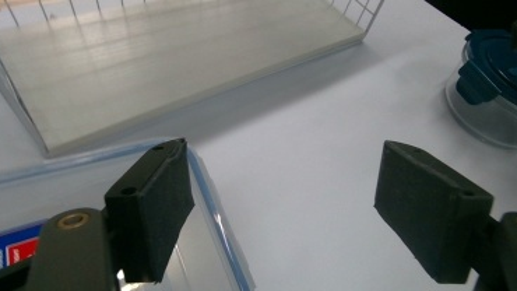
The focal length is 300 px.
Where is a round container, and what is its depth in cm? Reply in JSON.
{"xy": [503, 86], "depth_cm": 30.0}
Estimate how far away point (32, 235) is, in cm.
13.9
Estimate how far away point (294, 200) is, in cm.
25.9
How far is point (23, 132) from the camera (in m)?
0.24
